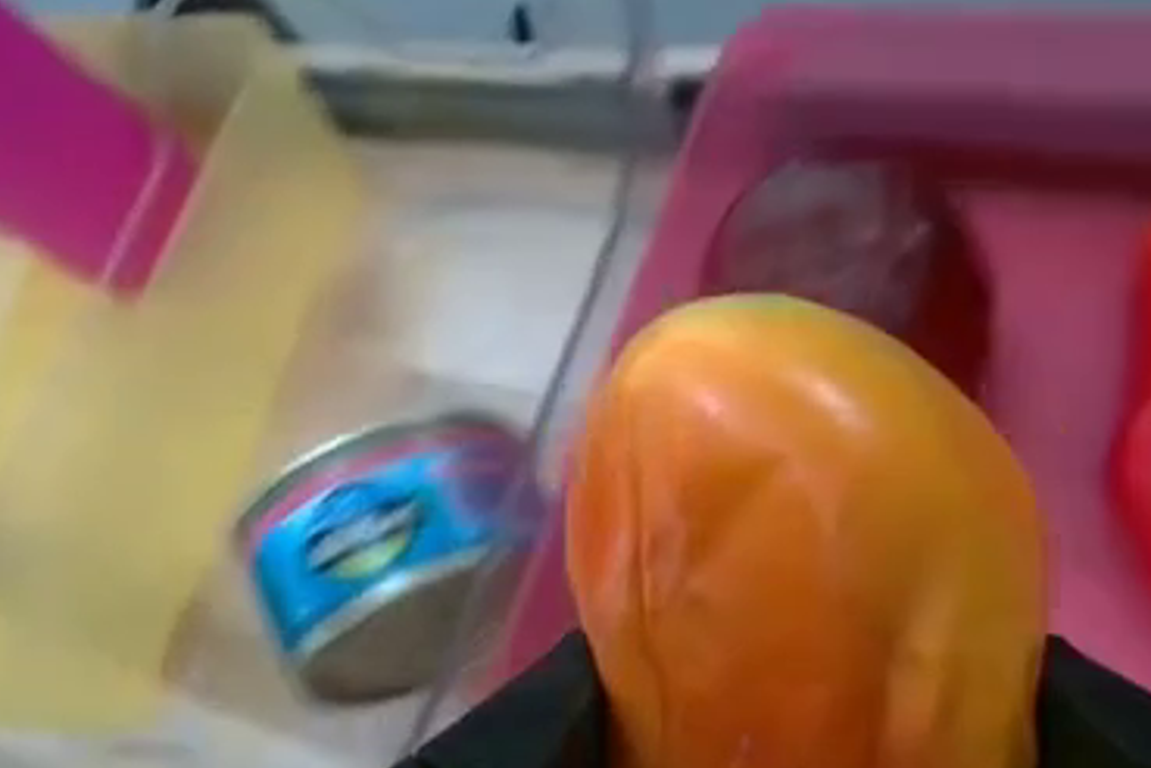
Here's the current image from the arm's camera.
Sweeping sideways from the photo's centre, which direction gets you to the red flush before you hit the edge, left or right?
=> right
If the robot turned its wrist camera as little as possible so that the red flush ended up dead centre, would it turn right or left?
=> right
